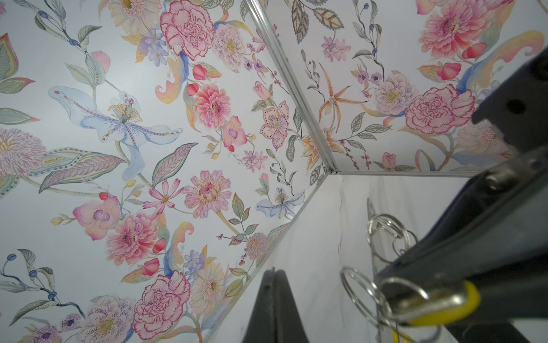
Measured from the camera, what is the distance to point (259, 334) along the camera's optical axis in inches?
2.44

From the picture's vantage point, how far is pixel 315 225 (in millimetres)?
702

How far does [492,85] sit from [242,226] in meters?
0.753

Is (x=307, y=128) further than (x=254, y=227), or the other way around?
(x=307, y=128)

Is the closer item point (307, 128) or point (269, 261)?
point (269, 261)

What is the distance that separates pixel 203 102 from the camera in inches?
24.89

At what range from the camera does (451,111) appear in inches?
21.03

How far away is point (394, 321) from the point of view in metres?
0.068

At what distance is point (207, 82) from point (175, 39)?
0.438 feet

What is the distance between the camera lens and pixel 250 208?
29.11 inches

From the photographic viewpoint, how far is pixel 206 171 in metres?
0.643

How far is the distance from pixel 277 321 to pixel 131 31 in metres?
0.699

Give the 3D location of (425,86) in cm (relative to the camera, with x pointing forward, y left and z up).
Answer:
(53.6, -40.5, 21.2)

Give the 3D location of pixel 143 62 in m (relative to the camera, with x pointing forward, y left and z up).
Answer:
(0.538, 0.347, 0.270)

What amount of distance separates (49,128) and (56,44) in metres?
0.173

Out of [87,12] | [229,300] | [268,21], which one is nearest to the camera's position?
[87,12]

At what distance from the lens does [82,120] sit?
0.471 metres

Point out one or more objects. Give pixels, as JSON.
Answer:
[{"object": "ring", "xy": [358, 289]}]
